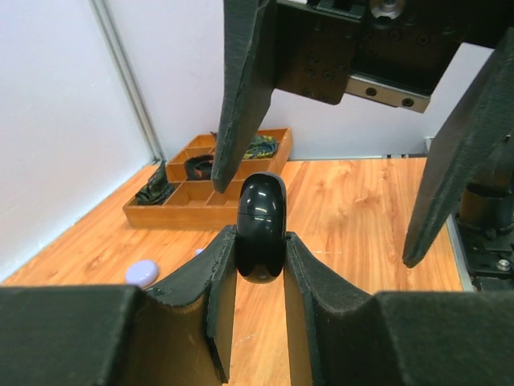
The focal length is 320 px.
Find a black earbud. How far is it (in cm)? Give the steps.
Location: (261, 209)
Edges: (259, 282), (262, 172)
Size in the image = sqrt((262 - 259)^2 + (282 - 172)^2) = 110 px
Physical size: about 4.5 cm
Distance = focal length * physical size / size in the image = 320 * 4.5 / 110 = 13.1 cm
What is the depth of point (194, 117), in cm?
85.5
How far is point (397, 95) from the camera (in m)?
0.167
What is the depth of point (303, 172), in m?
0.675
